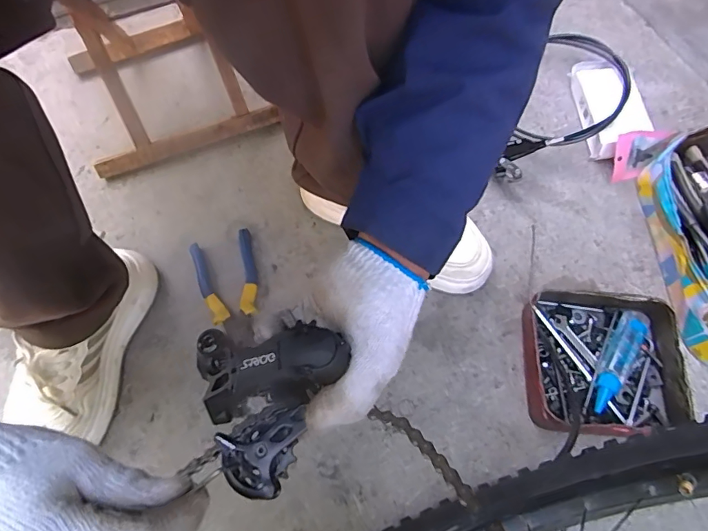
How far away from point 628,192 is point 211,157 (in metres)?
0.61

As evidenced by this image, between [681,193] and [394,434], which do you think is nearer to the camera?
[394,434]

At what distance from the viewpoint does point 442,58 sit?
0.29 metres

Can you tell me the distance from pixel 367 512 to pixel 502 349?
24.3cm

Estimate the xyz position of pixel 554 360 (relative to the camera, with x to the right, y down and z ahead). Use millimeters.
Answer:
(236, 112, 537)

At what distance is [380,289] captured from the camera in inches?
11.80

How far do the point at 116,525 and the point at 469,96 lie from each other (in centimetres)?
31.2

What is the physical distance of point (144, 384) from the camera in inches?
22.70

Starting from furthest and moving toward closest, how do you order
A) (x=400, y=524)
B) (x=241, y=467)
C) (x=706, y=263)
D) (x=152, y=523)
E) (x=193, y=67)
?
(x=193, y=67), (x=706, y=263), (x=400, y=524), (x=241, y=467), (x=152, y=523)

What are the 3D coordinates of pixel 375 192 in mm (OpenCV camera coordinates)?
(15, -50, 315)

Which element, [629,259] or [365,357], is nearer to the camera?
[365,357]

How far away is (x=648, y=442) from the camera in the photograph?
0.40 meters

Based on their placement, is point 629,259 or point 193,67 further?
point 193,67

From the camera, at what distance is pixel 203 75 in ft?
2.48

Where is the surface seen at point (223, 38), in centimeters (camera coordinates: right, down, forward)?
(-8.6, -14.9, 30.3)

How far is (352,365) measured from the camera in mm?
292

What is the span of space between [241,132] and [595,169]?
52.2 centimetres

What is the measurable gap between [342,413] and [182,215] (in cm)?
46.8

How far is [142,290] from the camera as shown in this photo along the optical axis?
58.8 centimetres

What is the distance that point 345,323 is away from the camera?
30.5cm

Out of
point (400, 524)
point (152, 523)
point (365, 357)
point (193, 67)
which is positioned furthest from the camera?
point (193, 67)

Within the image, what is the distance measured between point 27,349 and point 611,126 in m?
0.77

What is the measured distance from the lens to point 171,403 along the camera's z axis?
0.56m
